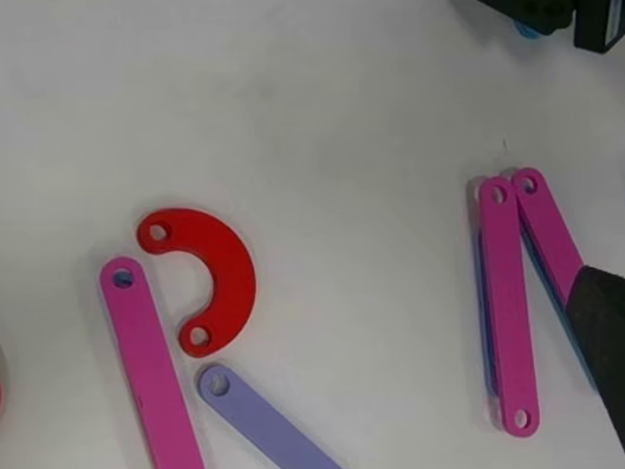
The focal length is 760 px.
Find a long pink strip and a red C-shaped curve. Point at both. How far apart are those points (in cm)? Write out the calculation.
Long pink strip: pixel (507, 321), depth ≈ 37.6 cm
Red C-shaped curve: pixel (182, 230), depth ≈ 34.8 cm
Gap across the image ≈ 16.4 cm
Depth gap = 37.6 - 34.8 = 2.8 cm
Straight-line distance = √(gap across the image² + depth gap²) = √(16.4² + 2.8²) = 16.6 cm
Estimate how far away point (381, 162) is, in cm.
38.1
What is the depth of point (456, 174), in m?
0.391
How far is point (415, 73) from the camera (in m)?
0.392
